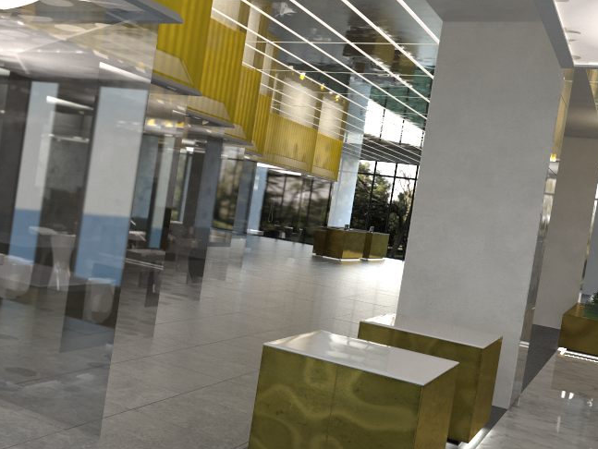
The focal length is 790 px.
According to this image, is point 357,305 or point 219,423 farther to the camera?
point 357,305

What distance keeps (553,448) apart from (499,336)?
1.35 m

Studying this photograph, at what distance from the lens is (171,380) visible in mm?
9888

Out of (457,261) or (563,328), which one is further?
(563,328)

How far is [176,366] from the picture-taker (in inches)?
423

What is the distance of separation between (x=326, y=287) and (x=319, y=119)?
370 inches

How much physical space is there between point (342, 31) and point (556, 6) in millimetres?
9954

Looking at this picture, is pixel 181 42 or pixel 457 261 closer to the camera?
pixel 181 42

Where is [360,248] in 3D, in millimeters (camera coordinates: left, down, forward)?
(-3048, 1248, 45631)

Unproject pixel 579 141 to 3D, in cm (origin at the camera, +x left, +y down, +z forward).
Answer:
(-738, -234, 2555)

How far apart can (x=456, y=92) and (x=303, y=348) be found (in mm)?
6661

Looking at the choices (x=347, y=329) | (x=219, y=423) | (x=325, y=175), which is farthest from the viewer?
(x=325, y=175)

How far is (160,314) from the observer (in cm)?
1475

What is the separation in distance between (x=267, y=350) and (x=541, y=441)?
5.04 metres

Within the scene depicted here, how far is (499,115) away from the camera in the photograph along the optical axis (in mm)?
12571

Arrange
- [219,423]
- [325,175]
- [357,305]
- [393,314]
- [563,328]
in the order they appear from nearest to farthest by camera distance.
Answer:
1. [219,423]
2. [393,314]
3. [563,328]
4. [357,305]
5. [325,175]

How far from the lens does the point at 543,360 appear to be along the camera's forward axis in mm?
18219

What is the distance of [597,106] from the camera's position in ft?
65.8

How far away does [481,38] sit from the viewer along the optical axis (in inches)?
499

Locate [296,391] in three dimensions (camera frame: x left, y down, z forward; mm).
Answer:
(48, 1401, 7002)

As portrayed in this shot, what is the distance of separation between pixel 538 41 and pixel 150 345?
6.89 m

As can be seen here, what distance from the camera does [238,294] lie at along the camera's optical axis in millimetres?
20184

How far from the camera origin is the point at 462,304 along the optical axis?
12.7 meters
